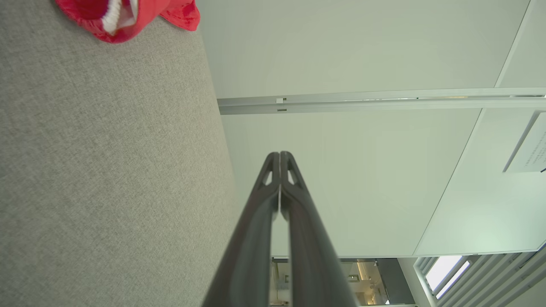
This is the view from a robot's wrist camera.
Which would the camera see as farther away: the point at (x=184, y=117) or the point at (x=109, y=31)?
point at (x=184, y=117)
In the actual world, the point at (x=245, y=111) is how far from the point at (x=435, y=210), in millimeters? Roughly is fine. Just the number.
945
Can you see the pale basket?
No.
Determine whether the point at (x=342, y=183) is positioned farther from the camera than the metal rail located at (x=375, y=99).
Yes.
